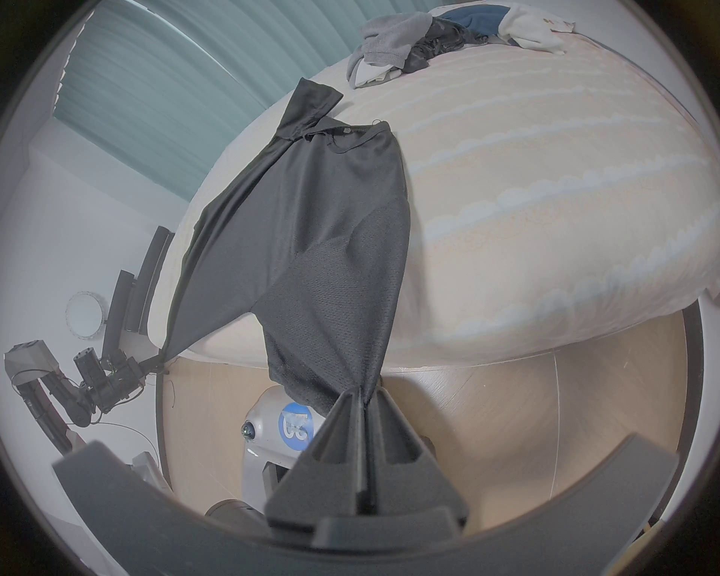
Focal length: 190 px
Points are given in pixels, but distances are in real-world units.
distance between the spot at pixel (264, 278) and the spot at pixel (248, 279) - 3.4cm
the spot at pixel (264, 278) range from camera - 20.9cm
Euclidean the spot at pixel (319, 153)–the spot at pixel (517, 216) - 26.3cm
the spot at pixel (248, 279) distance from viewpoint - 22.4cm
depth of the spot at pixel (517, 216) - 10.4cm
